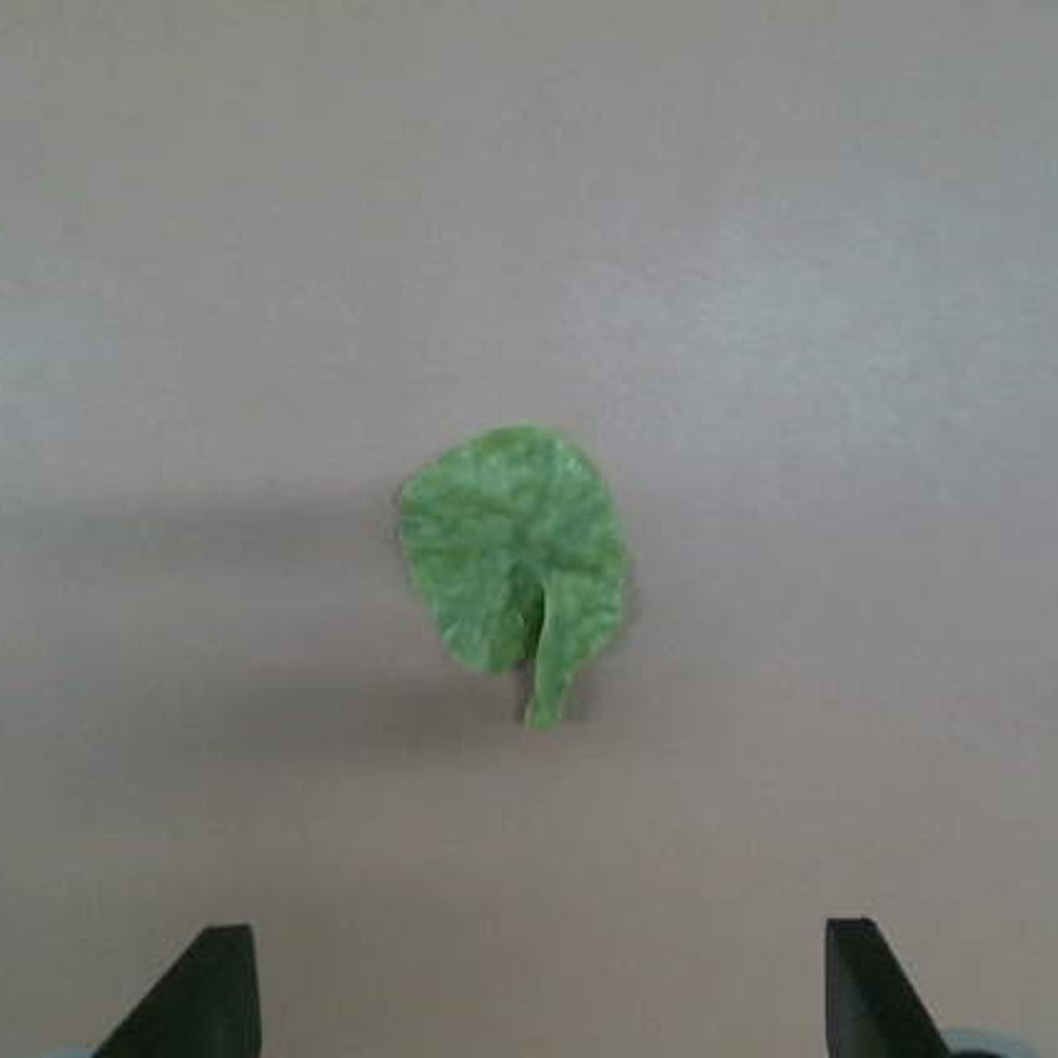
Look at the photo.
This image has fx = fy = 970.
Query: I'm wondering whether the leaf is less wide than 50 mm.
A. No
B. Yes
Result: A
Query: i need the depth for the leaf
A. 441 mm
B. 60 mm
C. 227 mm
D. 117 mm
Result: A
